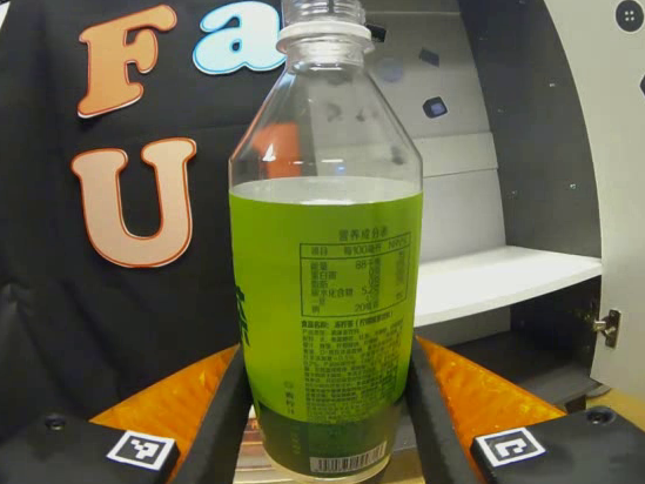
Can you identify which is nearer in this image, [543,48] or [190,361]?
[543,48]

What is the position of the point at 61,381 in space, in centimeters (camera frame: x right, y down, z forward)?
(-67.6, 46.3, 75.8)

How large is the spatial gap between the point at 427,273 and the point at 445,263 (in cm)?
5.6

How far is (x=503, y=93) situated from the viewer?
0.537m

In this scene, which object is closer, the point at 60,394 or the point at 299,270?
the point at 299,270

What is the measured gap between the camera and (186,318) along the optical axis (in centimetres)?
78.3

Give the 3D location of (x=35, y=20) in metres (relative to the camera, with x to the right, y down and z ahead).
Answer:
(-0.854, -0.666, 0.659)

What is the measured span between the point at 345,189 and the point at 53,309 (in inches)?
38.00

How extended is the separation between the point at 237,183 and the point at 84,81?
0.902 m

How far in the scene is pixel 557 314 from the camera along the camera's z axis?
49.4cm

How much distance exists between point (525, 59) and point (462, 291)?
402mm

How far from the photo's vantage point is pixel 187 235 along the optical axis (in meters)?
0.745

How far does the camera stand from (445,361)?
12.9 centimetres

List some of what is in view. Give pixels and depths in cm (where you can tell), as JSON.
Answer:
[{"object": "clear bottle", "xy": [324, 277]}, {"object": "white shelf", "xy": [504, 277], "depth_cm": 43.0}]

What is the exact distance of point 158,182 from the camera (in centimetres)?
72.6

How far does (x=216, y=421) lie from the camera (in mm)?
97

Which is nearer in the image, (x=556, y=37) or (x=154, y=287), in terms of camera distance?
(x=556, y=37)

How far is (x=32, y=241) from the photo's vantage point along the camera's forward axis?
72.0cm
